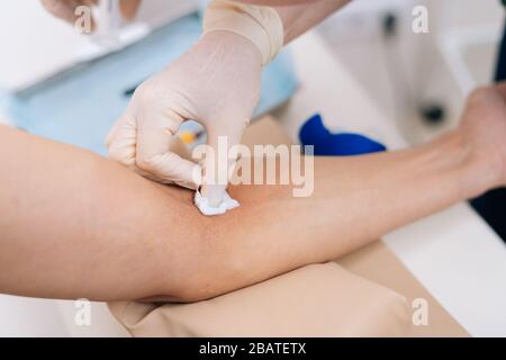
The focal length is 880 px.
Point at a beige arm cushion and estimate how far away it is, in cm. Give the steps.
Pixel: (278, 308)
Opposite edges: (116, 317), (406, 304)
Span in the image = √((406 - 116)² + (317 - 304)²) = 290 px
True span ≈ 23.1 cm
Depth = focal length × true span / span in the image = 880 × 23.1 / 290 = 70.1 cm
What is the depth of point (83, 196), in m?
0.65
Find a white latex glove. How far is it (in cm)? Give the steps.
Pixel: (184, 98)
Opposite edges: (133, 168), (252, 44)
Span in the image = √((252 - 133)² + (168 - 44)²) = 172 px
True span ≈ 13.5 cm
Depth = focal length × true span / span in the image = 880 × 13.5 / 172 = 69.1 cm
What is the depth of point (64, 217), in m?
0.64
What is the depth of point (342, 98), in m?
0.94
